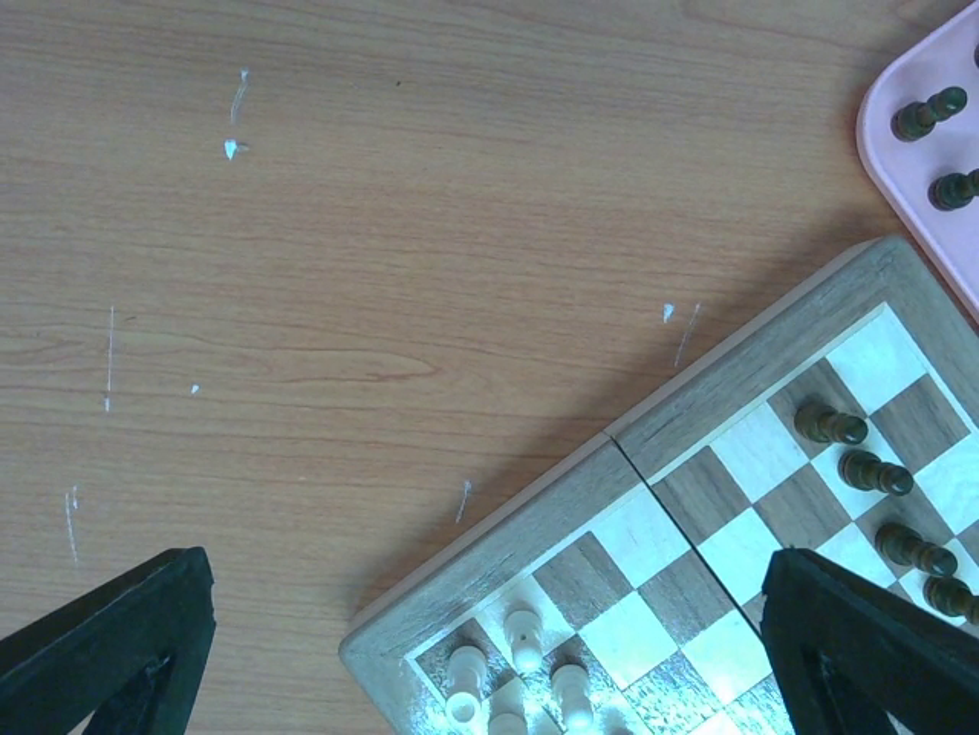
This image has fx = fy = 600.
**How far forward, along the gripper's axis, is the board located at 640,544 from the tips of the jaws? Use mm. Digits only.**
117

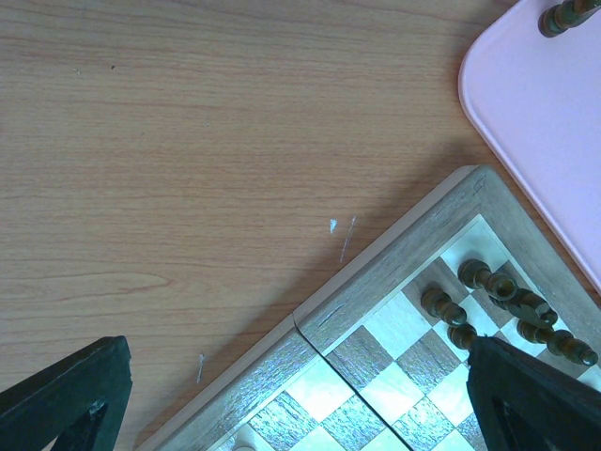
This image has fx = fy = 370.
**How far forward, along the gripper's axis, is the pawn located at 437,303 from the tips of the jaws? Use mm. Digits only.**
93

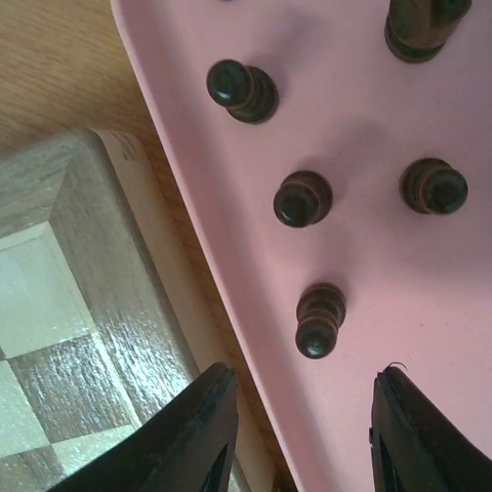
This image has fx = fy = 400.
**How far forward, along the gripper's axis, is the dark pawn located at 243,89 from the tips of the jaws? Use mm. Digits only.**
28

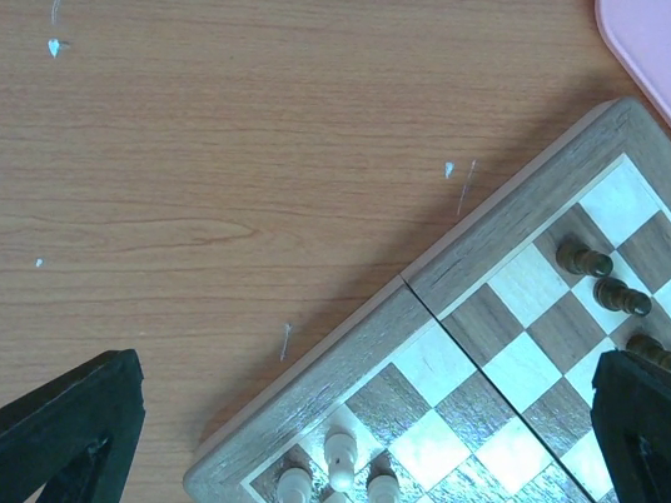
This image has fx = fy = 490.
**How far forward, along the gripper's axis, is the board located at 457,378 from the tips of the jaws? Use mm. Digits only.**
105

